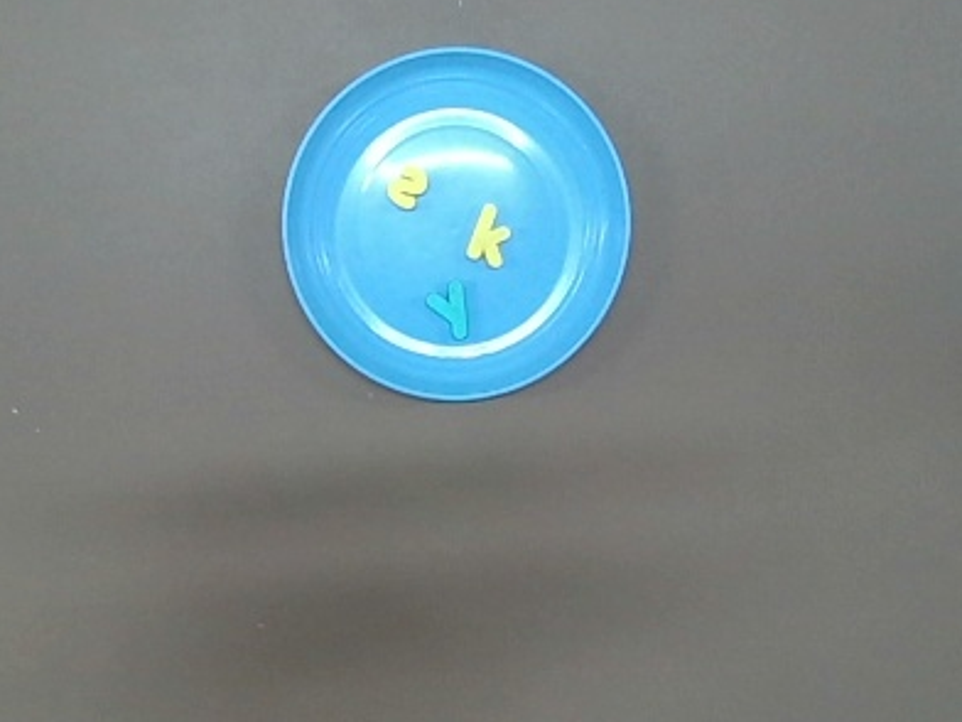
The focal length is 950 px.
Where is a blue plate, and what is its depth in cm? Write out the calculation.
Position in the image: (460, 202)
Edges: (456, 47), (456, 399)
Size in pixels = 399 − 47 = 352 px
Real size ≈ 19.8 cm
Depth = focal length × real size / size in pixels = 950 × 19.8 / 352 = 53.4 cm
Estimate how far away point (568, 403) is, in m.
0.581
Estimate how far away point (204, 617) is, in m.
0.602
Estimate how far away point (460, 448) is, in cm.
58.5
